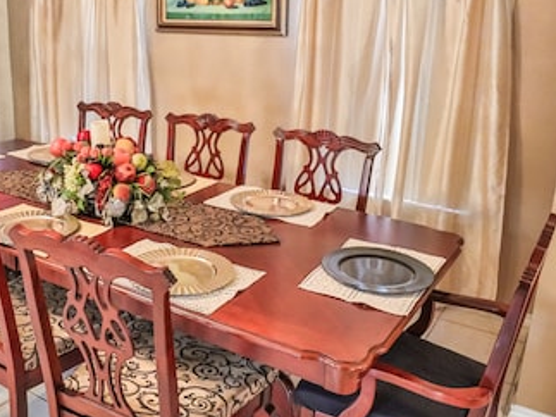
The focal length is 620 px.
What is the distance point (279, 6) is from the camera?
10.9 feet

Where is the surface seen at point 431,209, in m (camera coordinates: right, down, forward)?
(0.73, 0.00, 3.21)

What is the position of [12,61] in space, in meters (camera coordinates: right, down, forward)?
(-1.97, -1.10, 4.35)

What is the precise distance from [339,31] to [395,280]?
5.74 feet

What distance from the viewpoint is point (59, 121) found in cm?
413

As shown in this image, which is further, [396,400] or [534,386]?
[534,386]

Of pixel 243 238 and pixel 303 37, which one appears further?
pixel 303 37

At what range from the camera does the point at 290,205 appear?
2.36 metres

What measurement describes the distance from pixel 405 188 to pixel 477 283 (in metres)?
0.56

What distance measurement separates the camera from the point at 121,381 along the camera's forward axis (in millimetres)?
1646

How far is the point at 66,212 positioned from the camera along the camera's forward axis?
81.6 inches

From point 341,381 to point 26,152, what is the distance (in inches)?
82.2

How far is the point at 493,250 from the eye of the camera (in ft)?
10.2

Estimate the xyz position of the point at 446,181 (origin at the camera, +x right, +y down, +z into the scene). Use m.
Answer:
(0.79, -0.13, 3.13)

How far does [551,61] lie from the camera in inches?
114

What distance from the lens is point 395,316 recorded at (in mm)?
1633

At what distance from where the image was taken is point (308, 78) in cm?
326

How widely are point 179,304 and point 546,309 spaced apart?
144 cm

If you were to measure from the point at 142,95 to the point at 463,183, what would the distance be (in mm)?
1943

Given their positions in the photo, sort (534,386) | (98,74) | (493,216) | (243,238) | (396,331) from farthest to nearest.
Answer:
(98,74) > (493,216) > (534,386) > (243,238) > (396,331)

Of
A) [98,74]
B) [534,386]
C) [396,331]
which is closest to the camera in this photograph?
[396,331]

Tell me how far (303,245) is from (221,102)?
1825mm

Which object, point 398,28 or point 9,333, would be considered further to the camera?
point 398,28
